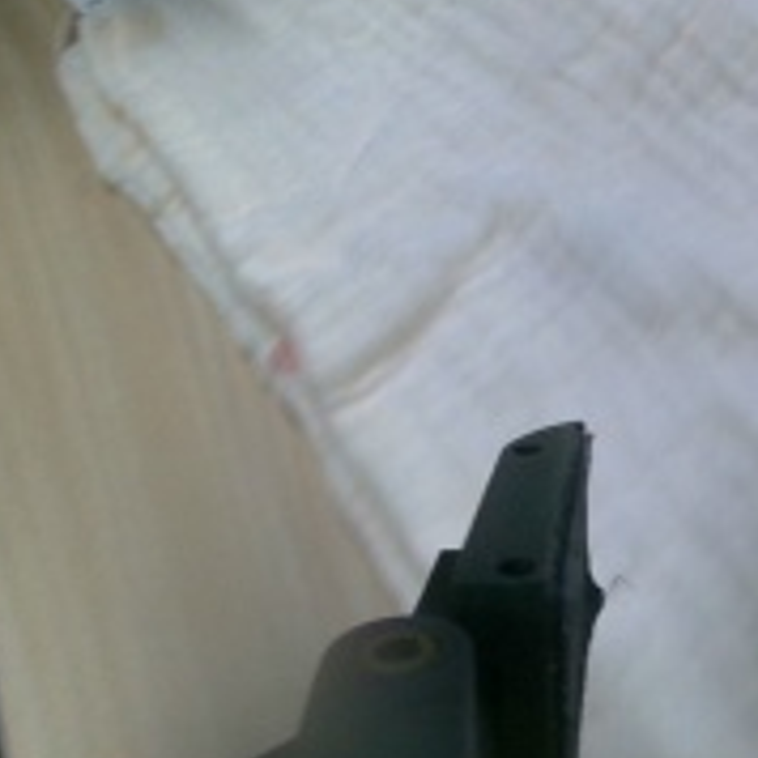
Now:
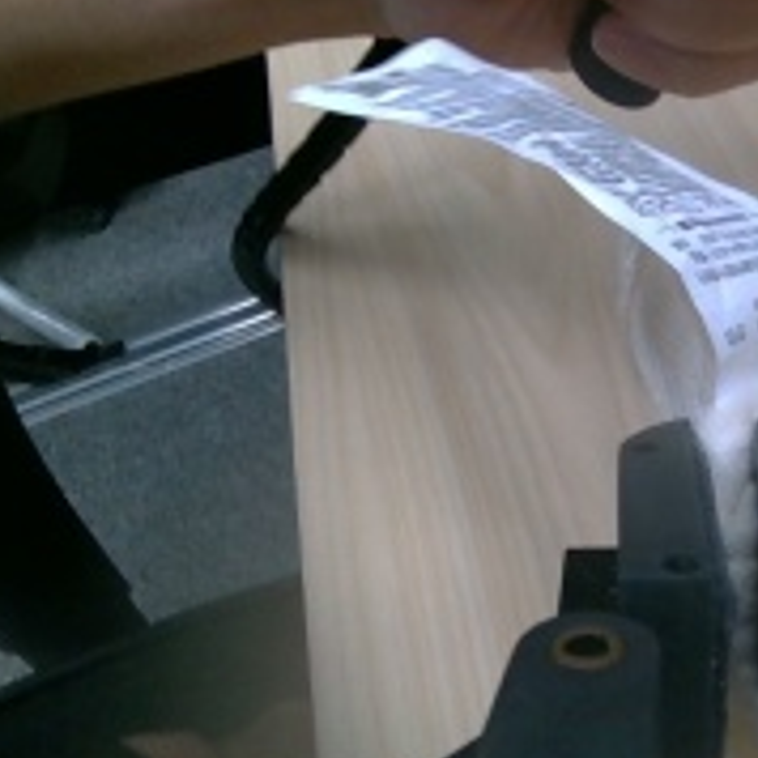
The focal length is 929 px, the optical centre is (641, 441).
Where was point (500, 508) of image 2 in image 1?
[64, 79]
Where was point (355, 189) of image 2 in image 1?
out of view
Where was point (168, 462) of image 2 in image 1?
out of view
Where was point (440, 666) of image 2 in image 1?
[17, 184]
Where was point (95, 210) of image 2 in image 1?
out of view
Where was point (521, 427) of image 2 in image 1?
[81, 25]
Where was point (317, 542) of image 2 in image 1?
out of view
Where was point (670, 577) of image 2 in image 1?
on the gripper
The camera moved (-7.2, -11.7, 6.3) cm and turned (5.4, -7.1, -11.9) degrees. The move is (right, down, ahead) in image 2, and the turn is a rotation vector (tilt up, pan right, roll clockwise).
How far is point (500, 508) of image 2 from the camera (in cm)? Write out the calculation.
In image 1: (64, 79)
Lens distortion: small
Without the rotation = (64, 79) rotated by (-5.4, 7.1, 11.9) degrees = (297, 106)
Shift in y = 106 - 508 = -402 px
Pixels from centre = 106 - 441 = -335 px
Depth = (focal length · move down - pixels from centre · move ahead) / shift = (929 · (-11.7) - (-335) · 6.3) / (-402) = (-10869.3 - (-2110.5)) / (-402) = -8758.8 / (-402) = 21.8 cm
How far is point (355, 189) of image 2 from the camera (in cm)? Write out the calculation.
In image 1: out of view, so can't triangulate
Estimated depth ≈ 30.0 cm
